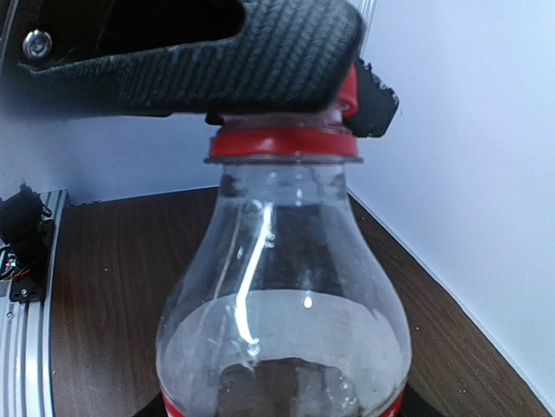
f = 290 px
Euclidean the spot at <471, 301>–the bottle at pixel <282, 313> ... 61.6 cm
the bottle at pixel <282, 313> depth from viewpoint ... 5.7 cm
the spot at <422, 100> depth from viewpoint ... 56.0 cm
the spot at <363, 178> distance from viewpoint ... 75.5 cm
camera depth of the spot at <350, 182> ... 80.1 cm
